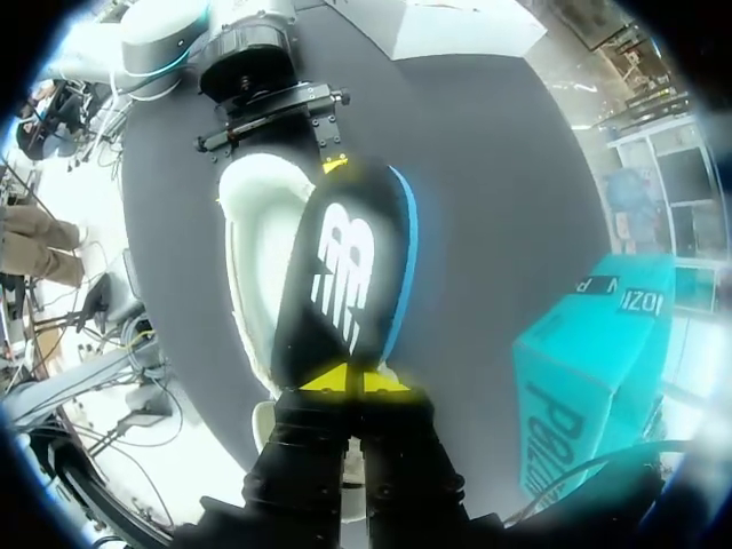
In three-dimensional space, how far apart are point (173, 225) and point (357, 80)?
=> 0.265 m
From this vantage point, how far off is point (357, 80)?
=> 0.208 m
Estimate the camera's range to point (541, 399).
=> 0.189 m
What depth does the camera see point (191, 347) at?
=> 0.218 m
